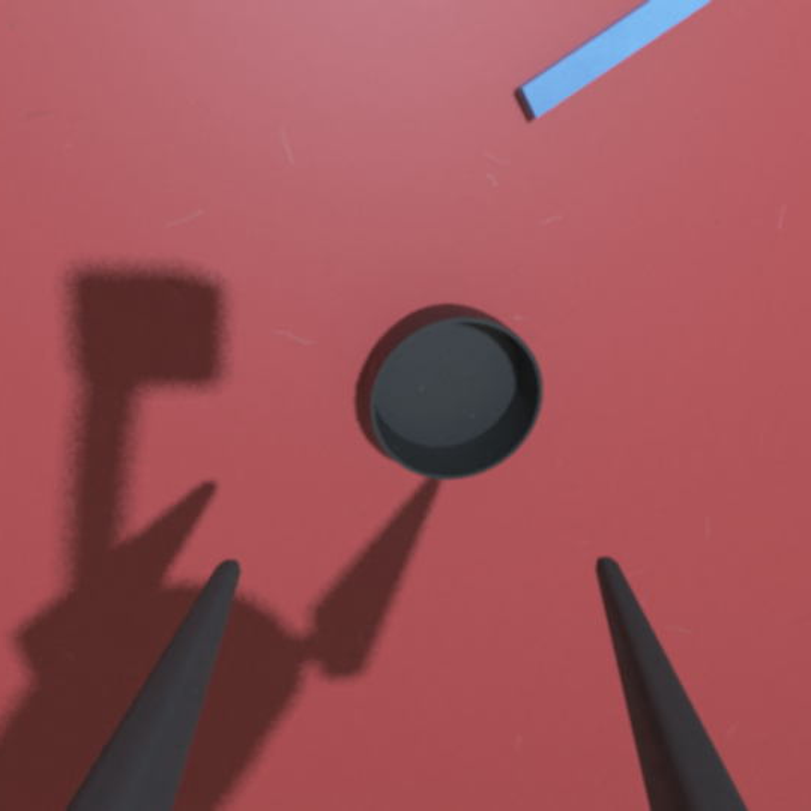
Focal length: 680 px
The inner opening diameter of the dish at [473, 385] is 5.2 centimetres.
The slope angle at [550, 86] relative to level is 0 degrees.
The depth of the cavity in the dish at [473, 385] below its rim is 1.8 centimetres.
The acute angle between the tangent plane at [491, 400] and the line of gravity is 90 degrees.
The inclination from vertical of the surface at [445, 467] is 3 degrees.
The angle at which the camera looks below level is 63 degrees.
